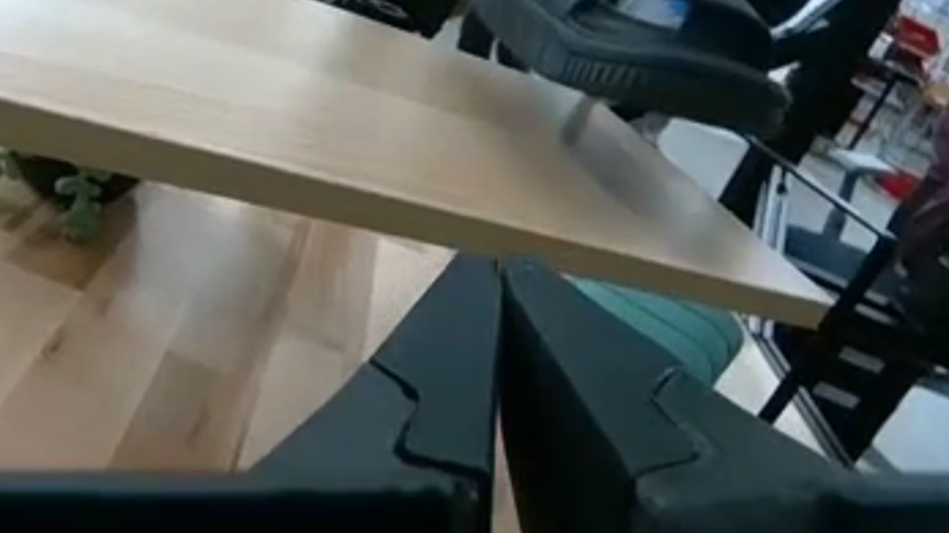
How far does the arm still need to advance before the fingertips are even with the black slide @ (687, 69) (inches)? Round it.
approx. 10in
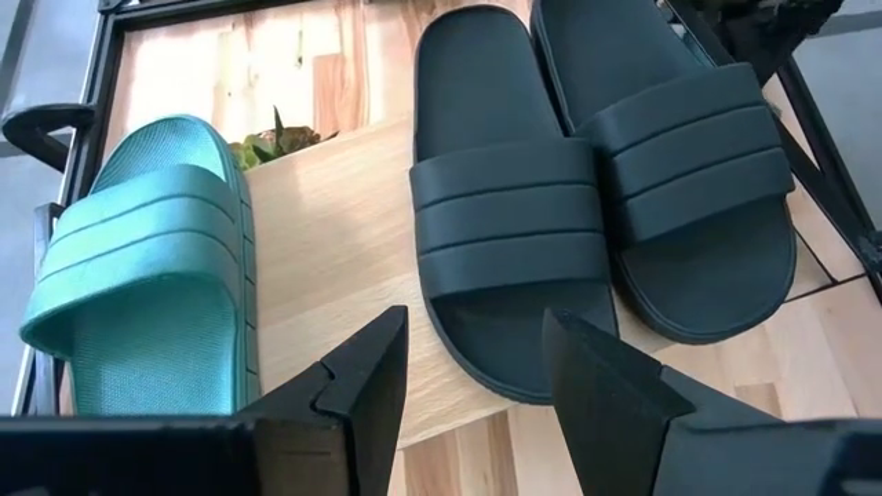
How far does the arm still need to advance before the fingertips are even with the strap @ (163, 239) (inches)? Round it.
approx. 4in
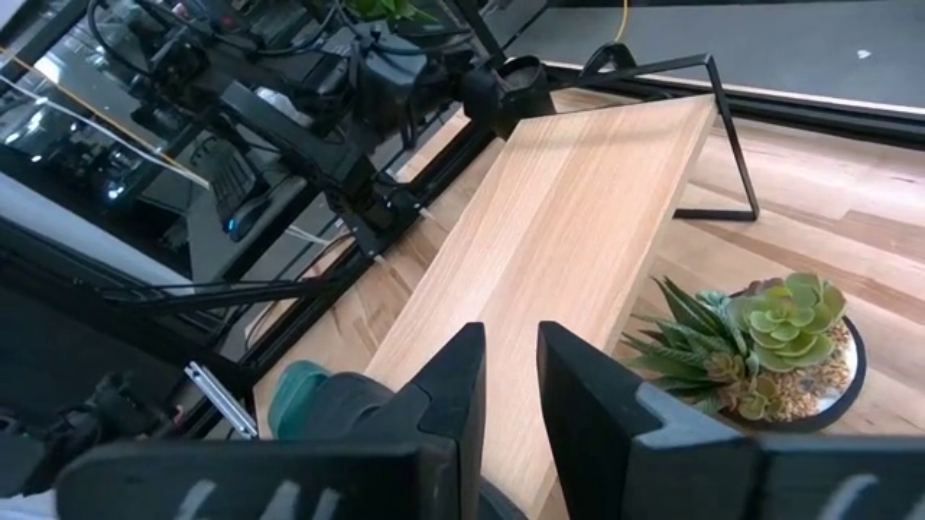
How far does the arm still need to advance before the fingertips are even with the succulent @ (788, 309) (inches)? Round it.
approx. 7in
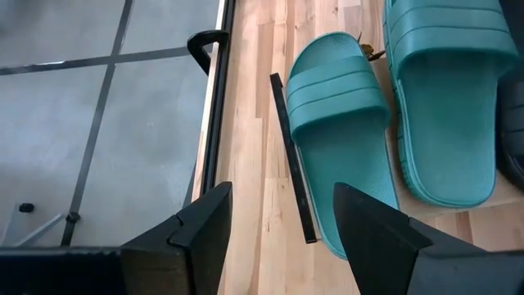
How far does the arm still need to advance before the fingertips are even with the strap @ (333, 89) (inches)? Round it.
approx. 7in
